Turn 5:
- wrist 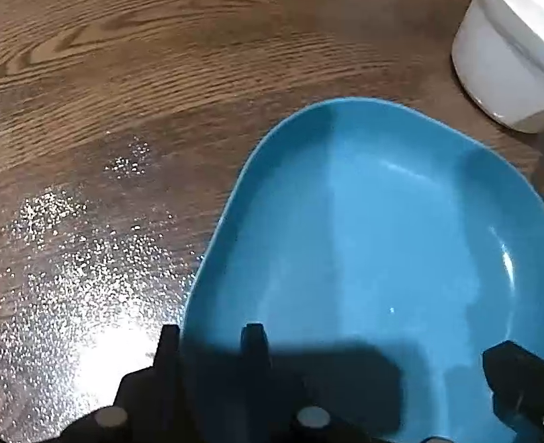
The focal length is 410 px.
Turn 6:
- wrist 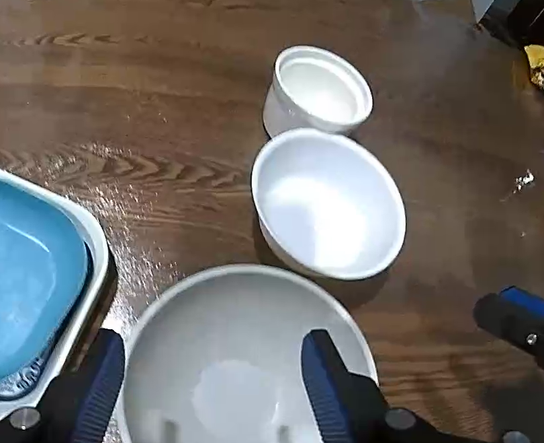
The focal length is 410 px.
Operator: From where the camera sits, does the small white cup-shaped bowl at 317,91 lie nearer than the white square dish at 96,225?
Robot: no
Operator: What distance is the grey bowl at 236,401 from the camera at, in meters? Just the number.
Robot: 0.239
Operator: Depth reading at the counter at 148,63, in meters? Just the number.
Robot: 0.353
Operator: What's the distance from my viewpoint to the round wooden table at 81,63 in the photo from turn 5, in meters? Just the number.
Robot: 0.169
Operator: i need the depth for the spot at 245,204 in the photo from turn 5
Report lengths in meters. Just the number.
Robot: 0.131
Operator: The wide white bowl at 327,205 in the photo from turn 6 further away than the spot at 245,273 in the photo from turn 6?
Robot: yes
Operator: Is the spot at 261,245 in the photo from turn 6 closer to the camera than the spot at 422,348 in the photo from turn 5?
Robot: no
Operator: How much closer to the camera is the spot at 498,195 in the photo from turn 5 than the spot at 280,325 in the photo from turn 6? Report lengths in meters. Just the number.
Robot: 0.094
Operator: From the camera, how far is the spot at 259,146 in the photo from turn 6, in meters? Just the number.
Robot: 0.343
